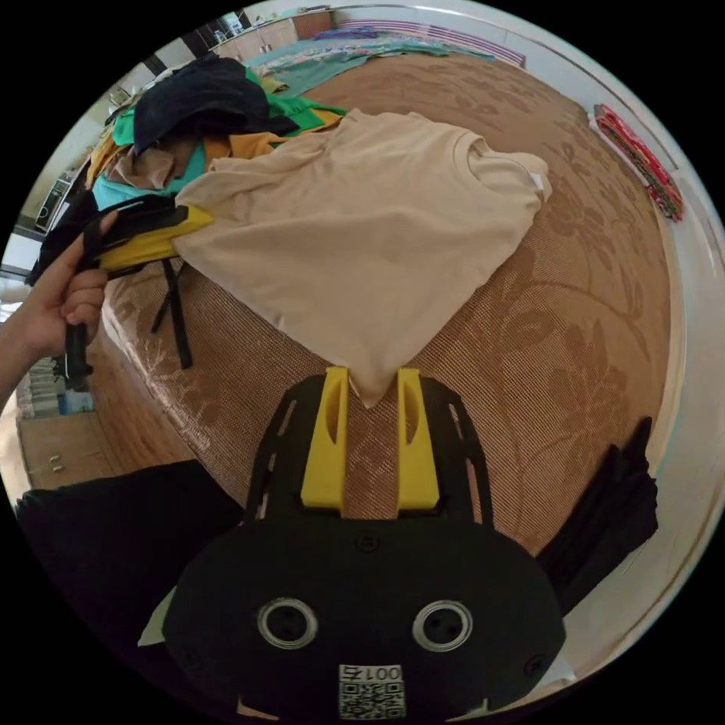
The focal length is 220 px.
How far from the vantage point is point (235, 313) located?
0.739 ft

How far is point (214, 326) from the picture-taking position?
0.732 ft

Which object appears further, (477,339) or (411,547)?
(477,339)

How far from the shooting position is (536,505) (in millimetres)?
195

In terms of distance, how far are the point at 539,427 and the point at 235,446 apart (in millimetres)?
354

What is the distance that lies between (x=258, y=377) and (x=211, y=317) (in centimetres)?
10.1

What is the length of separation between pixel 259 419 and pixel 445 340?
0.21m

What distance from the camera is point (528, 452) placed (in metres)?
0.20

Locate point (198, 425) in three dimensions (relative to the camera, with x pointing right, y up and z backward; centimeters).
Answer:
(-19.1, -7.0, -20.4)

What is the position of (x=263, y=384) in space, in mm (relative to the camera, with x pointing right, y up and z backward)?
(-105, -23, -216)

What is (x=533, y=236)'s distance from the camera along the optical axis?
21.1 centimetres

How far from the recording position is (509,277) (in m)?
0.21

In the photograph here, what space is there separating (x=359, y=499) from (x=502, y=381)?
20.3cm

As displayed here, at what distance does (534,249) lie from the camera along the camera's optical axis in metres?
0.21

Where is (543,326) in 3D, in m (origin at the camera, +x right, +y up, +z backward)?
(0.222, 0.047, -0.208)

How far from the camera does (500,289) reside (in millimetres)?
215

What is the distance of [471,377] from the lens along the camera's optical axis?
0.706ft

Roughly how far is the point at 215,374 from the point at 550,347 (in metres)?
0.40

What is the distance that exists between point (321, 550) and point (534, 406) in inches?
10.69

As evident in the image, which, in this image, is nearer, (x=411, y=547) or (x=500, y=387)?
(x=411, y=547)
